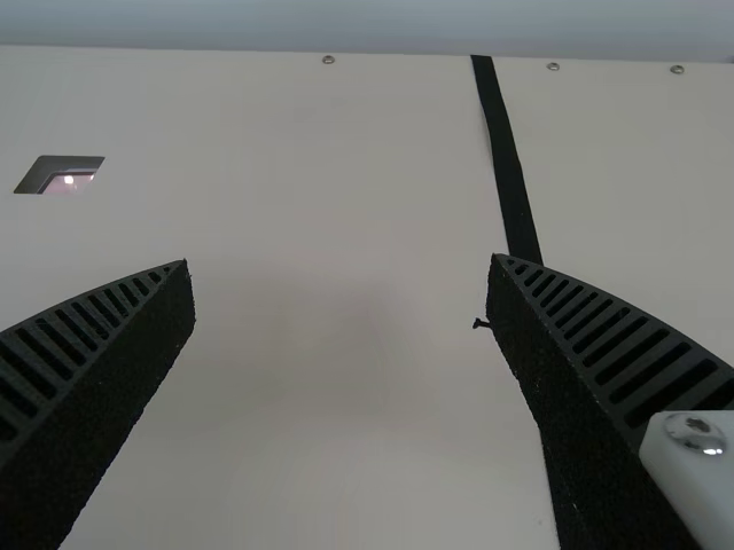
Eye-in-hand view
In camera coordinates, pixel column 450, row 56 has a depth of 516 millimeters.
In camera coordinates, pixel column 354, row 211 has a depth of 369 millimeters.
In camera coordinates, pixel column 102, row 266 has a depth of 334 millimeters.
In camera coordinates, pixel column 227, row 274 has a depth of 331 millimeters.
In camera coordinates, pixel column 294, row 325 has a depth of 306 millimeters.
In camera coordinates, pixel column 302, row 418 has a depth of 268 millimeters.
